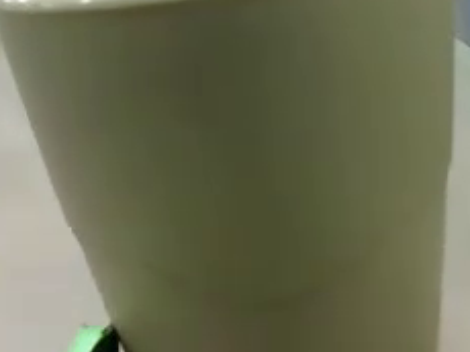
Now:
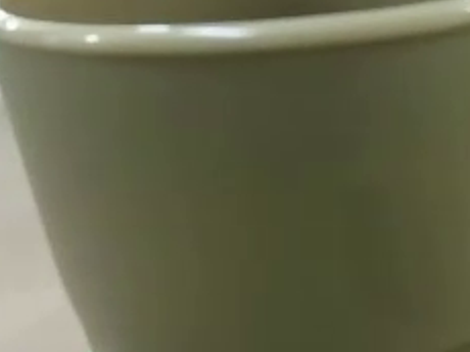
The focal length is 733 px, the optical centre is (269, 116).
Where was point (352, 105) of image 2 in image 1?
moved
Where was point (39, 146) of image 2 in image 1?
moved
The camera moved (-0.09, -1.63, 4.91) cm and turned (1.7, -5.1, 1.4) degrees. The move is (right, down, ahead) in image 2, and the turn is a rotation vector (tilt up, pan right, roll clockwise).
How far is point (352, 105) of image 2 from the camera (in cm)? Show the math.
Match in image 1: it moved, so can't triangulate
Depth ~ 6.1 cm
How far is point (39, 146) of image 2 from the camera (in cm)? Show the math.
Match in image 1: it moved, so can't triangulate
Depth ~ 7.3 cm
